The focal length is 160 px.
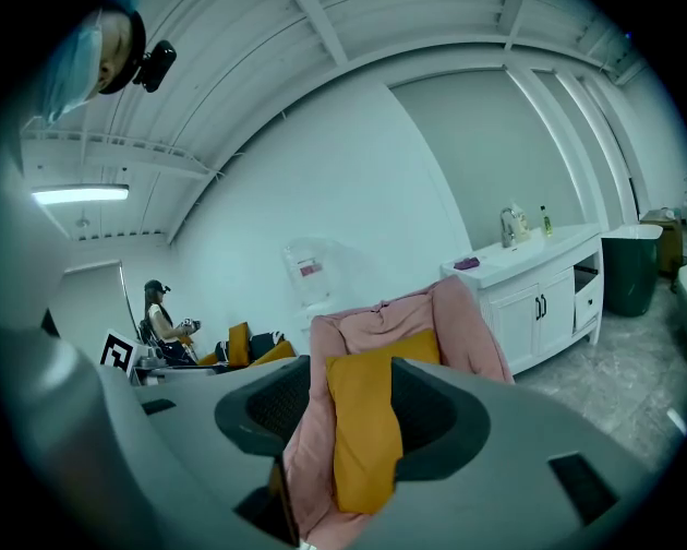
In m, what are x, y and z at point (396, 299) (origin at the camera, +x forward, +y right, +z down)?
(0.638, 0.213, 0.099)

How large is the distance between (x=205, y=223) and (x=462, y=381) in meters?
2.85

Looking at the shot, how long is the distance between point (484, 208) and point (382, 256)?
882 mm

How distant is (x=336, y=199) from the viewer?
1250 millimetres

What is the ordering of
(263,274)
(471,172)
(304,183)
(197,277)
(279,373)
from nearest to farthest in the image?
(279,373) < (471,172) < (304,183) < (263,274) < (197,277)

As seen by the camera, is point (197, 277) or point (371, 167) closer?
point (371, 167)

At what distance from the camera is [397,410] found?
8.9cm

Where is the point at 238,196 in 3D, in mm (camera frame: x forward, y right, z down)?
(1605, -1207, -897)

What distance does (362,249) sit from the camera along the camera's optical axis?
1243mm

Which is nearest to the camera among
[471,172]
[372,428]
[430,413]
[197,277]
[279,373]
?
[430,413]

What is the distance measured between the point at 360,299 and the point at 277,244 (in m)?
0.93

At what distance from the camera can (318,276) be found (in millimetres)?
1131

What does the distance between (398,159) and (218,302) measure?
2.69 meters

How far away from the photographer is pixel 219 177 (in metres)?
1.69

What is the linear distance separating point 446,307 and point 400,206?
0.86m

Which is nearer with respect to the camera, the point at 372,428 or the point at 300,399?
the point at 300,399

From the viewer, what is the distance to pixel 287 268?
3.632 ft

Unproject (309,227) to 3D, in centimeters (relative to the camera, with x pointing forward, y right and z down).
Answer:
(136.5, -29.4, -40.7)

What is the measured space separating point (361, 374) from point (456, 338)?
0.31 m

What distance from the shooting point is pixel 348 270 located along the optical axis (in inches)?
51.33

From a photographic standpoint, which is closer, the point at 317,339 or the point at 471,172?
the point at 317,339

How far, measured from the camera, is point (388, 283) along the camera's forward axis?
121.4cm

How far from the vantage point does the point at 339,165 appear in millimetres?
1195
